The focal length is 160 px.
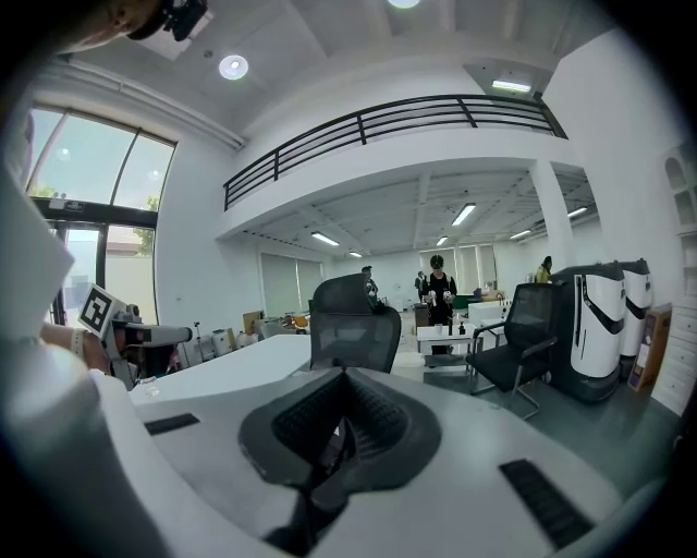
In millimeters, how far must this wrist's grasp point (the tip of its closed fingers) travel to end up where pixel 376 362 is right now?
525

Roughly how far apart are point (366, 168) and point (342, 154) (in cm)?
40.3

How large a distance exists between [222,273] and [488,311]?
560.4cm

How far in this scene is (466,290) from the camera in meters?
4.80

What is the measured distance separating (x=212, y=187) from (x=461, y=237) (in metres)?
6.64

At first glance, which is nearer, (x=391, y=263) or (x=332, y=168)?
(x=332, y=168)

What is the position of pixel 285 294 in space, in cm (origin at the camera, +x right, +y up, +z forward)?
(-185.2, -29.6, 457.2)

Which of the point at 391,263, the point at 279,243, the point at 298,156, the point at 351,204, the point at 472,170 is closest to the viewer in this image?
the point at 472,170

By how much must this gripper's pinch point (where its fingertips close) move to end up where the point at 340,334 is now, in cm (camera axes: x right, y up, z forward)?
(-3.5, -16.8, 60.7)

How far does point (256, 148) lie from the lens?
253.0 centimetres

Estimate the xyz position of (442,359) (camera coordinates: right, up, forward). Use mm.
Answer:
(1036, -831, 1597)

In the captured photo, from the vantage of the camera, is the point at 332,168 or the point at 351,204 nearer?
the point at 332,168

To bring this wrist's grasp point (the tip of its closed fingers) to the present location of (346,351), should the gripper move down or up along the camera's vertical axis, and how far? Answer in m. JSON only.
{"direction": "down", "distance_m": 0.236}

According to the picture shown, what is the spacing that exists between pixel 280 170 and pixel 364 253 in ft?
11.48

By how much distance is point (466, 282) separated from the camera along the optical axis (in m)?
4.77

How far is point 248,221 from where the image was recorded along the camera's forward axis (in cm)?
233.3

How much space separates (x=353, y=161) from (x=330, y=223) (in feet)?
5.56

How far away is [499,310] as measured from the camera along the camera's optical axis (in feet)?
9.27

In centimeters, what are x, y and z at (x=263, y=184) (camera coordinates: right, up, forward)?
(-150.4, 173.5, 239.7)

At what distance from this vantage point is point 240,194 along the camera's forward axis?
8.365 ft

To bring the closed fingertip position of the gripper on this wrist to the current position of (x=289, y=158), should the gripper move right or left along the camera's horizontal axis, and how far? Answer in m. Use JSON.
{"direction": "left", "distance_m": 0.956}

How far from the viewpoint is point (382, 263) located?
202.19 inches

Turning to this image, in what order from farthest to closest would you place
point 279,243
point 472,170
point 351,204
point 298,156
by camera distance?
point 279,243
point 351,204
point 298,156
point 472,170

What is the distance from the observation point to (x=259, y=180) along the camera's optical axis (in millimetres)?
2402

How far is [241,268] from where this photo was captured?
3229 millimetres

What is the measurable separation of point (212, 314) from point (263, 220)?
1987 millimetres

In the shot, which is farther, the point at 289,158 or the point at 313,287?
the point at 313,287
